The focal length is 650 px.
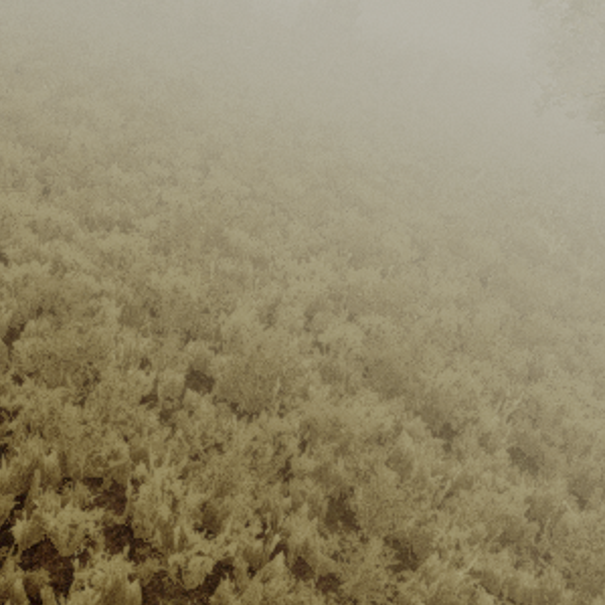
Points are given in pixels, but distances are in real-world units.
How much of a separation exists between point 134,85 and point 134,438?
11.6 meters

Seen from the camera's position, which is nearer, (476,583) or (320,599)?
(320,599)

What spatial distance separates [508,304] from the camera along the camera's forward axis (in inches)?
393

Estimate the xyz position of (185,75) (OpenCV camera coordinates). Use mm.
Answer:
(-3410, -6608, 17695)

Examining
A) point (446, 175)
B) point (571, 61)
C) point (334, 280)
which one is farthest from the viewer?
point (571, 61)

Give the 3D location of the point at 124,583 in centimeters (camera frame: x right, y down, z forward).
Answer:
(-111, 165, 420)

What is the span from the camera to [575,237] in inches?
533

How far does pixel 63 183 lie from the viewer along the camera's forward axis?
8.79 m

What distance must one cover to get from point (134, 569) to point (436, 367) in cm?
386

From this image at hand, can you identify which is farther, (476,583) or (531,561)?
(531,561)

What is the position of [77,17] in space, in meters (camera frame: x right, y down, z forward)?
(-7.94, -10.09, 20.65)

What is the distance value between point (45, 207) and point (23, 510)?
158 inches

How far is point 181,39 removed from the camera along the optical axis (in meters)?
22.7

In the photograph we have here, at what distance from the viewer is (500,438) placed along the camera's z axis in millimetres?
7156

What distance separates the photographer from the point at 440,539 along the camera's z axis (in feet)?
18.7

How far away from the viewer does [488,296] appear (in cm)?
955

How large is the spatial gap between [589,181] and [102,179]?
15.0 meters

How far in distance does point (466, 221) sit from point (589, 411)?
628 centimetres

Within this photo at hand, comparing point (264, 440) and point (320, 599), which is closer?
point (320, 599)

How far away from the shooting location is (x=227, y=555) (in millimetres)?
4538

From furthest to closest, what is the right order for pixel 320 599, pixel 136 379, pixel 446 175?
pixel 446 175, pixel 136 379, pixel 320 599

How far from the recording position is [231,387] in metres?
6.11

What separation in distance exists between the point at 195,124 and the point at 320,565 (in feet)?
33.7
